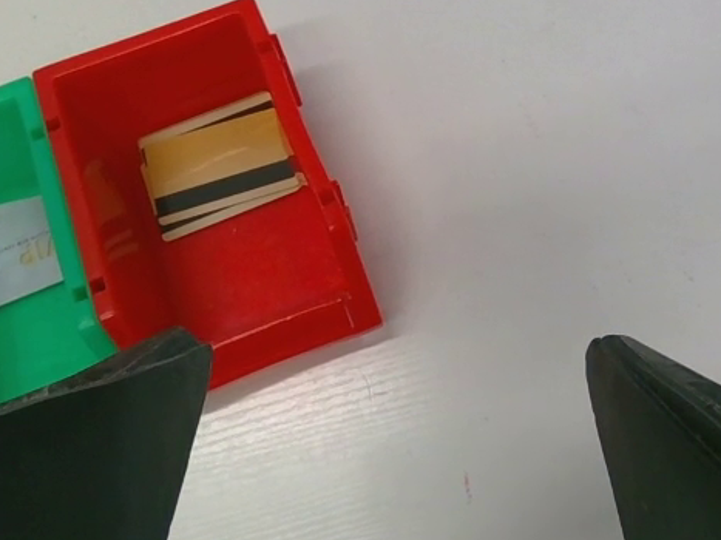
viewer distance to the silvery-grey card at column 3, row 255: 40 centimetres
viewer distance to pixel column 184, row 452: 14 centimetres
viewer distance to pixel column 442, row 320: 37 centimetres
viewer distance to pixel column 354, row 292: 33 centimetres
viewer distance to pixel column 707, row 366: 35 centimetres
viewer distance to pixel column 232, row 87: 39 centimetres
